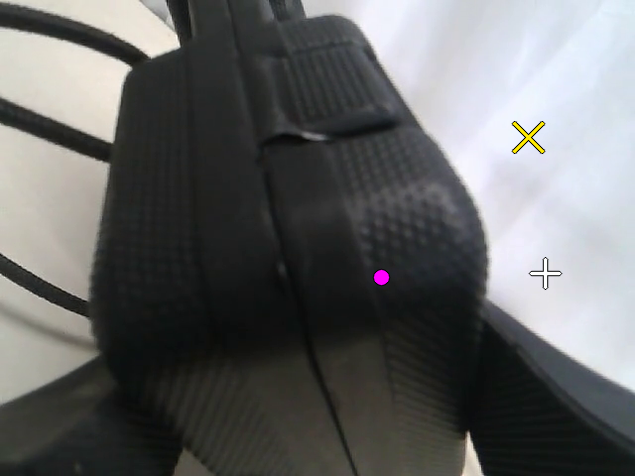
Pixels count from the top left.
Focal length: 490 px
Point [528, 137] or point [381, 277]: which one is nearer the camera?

point [381, 277]

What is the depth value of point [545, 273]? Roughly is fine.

43 cm

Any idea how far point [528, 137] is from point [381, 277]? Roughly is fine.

39 cm

